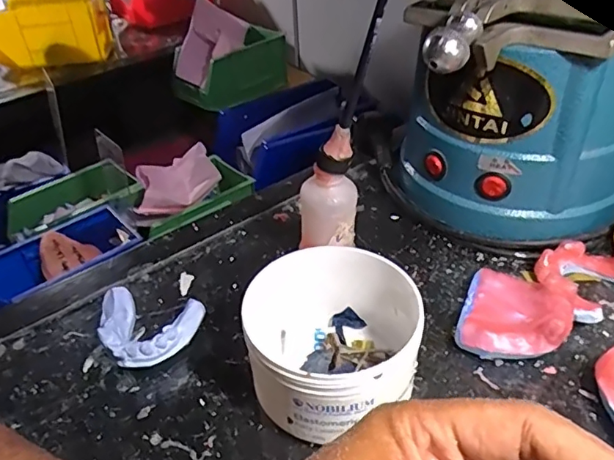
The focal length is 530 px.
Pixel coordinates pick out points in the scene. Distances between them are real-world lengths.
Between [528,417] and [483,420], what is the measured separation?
14 mm

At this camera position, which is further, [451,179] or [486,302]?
[451,179]

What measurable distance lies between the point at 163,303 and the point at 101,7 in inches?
22.88

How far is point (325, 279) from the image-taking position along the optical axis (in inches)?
12.74

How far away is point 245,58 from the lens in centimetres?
76.9

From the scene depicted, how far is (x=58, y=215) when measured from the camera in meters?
0.624

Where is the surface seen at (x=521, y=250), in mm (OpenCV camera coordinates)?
(150, 14, 376)

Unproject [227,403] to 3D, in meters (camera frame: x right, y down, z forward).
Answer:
(-0.045, 0.099, 0.298)

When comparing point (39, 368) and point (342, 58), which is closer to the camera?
point (39, 368)

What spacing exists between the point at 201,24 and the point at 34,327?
54.5 centimetres

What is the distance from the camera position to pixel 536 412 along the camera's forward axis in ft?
0.557

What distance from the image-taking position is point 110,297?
33.9cm

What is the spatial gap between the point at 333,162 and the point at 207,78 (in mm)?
495

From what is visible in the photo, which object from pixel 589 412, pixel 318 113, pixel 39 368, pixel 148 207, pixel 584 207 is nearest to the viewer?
pixel 589 412

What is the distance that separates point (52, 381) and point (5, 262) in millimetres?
350

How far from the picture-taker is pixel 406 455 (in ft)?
0.568

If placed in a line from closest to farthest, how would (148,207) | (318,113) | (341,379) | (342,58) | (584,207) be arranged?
(341,379) → (584,207) → (148,207) → (318,113) → (342,58)

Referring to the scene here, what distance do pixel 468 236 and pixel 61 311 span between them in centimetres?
29.4

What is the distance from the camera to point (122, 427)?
0.945 ft

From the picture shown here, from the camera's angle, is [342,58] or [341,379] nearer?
[341,379]

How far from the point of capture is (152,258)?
15.79 inches

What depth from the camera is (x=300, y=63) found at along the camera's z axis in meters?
0.910

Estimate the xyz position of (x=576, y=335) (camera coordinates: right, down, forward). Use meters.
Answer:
(0.162, 0.064, 0.325)
